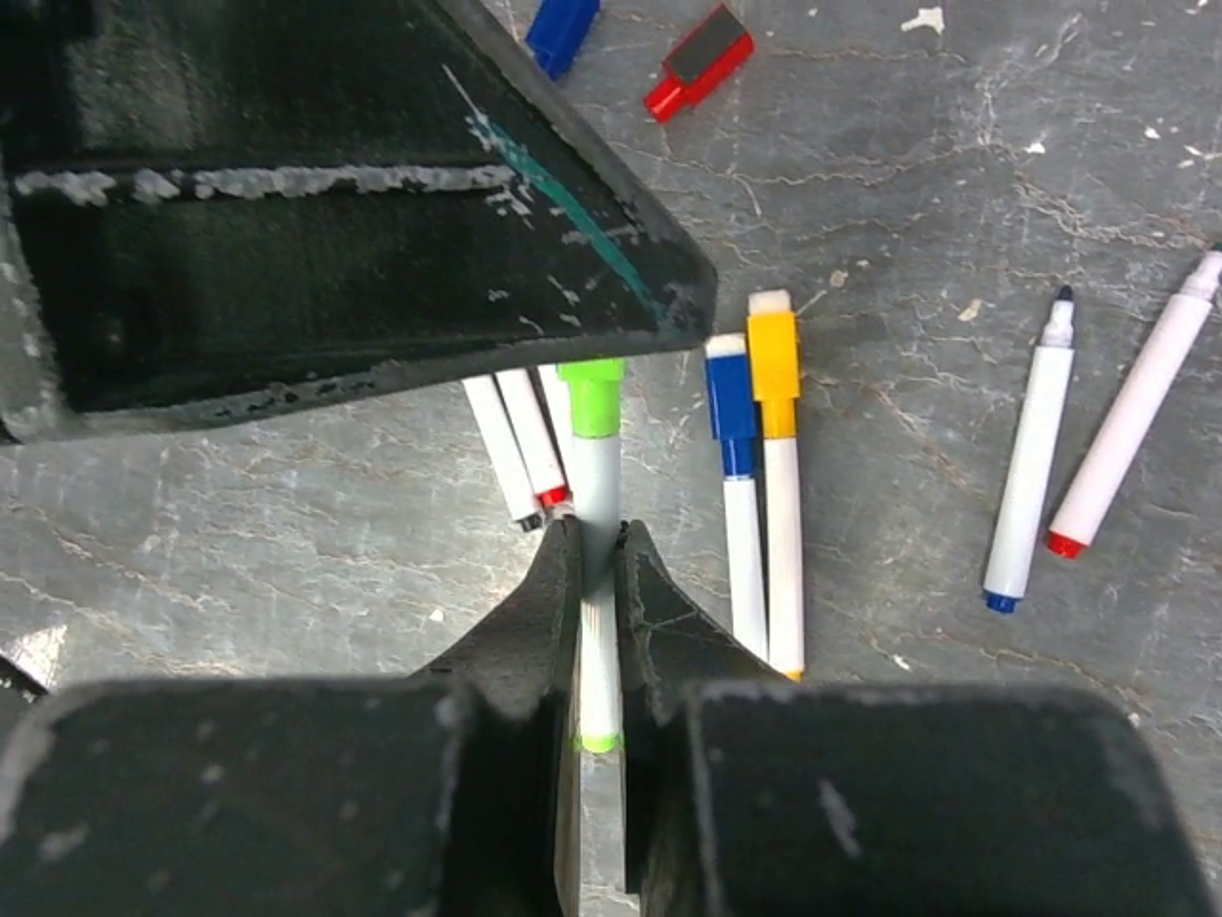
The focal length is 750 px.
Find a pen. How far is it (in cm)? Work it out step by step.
Position in the image: (1016, 535)
Opposite edges: (999, 612), (1070, 289)
Size in pixels = sqrt((1070 - 999)^2 + (612 - 289)^2) = 331 px
Actual size ≈ 8.6 cm
Depth = focal length * actual size / size in pixels = 750 * 8.6 / 331 = 19.5 cm
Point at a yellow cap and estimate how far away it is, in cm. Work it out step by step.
Position in the image: (770, 310)
Opposite edges: (768, 291), (780, 436)
Size in pixels = sqrt((780 - 768)^2 + (436 - 291)^2) = 145 px
Actual size ≈ 4.0 cm
Depth = focal length * actual size / size in pixels = 750 * 4.0 / 145 = 20.7 cm
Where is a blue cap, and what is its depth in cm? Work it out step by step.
Position in the image: (728, 371)
Opposite edges: (724, 335), (740, 475)
Size in pixels = sqrt((740 - 724)^2 + (475 - 335)^2) = 141 px
Actual size ≈ 4.0 cm
Depth = focal length * actual size / size in pixels = 750 * 4.0 / 141 = 21.3 cm
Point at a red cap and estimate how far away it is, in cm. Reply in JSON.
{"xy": [1062, 545], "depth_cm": 19.2}
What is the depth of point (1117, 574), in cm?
19.6
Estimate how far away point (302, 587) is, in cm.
27.0
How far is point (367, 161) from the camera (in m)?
0.082
